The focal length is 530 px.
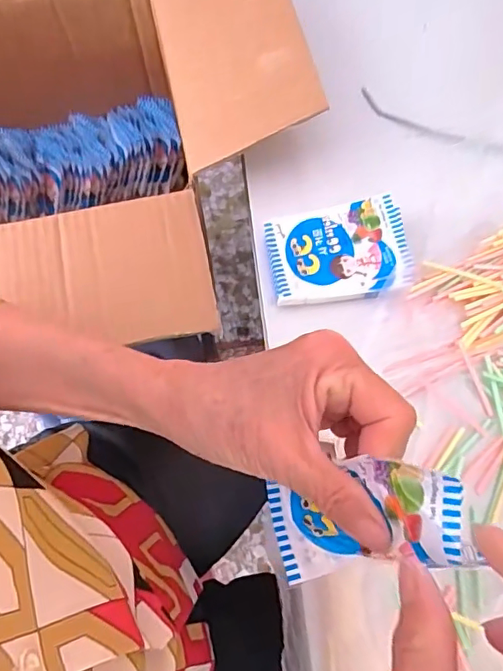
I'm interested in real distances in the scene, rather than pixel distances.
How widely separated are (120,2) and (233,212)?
657mm

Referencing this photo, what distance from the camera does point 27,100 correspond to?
2.077 feet

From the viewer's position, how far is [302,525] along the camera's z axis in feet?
0.82

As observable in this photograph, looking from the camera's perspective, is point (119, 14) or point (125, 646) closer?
point (125, 646)

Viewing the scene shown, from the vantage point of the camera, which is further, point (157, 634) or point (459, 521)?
point (157, 634)

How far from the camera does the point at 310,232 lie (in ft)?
1.40

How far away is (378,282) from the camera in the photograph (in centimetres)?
41.3

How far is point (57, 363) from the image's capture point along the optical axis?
26.7 cm

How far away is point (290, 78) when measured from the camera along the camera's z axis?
1.359 ft

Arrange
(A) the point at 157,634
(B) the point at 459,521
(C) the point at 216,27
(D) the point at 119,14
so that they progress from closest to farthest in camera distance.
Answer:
(B) the point at 459,521 < (A) the point at 157,634 < (C) the point at 216,27 < (D) the point at 119,14

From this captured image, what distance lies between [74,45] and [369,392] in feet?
1.79

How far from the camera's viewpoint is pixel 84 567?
0.865 ft

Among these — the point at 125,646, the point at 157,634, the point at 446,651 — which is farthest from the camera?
the point at 157,634

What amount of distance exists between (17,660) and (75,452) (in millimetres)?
237

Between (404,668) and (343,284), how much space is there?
289mm

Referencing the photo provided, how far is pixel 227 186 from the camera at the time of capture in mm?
1221

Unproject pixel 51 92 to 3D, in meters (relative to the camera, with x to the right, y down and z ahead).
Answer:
(-0.235, -0.286, 0.629)

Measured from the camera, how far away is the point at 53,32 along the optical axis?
55.6cm

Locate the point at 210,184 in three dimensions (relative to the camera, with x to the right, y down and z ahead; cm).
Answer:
(-9.3, -34.4, 121.9)

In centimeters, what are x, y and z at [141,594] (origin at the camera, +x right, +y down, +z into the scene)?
(-6.6, 15.5, 32.0)

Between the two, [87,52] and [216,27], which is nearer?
[216,27]

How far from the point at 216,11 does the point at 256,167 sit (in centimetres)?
14.5

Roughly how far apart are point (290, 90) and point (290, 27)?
6.1cm
